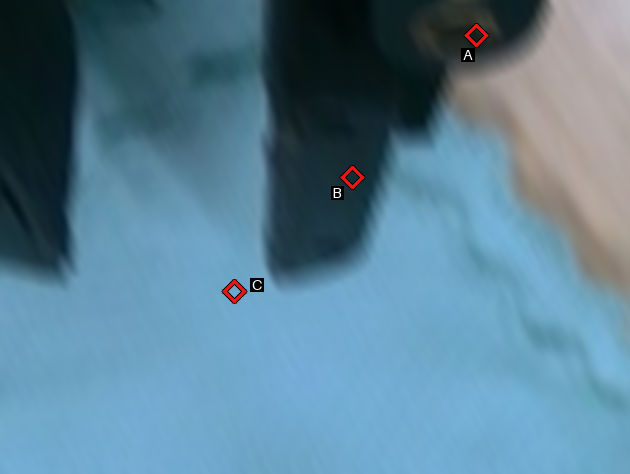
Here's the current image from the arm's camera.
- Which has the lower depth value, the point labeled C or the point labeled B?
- The point labeled B.
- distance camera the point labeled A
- Approximately 6.9 cm.
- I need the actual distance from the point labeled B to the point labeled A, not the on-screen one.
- Approximately 1.5 cm.
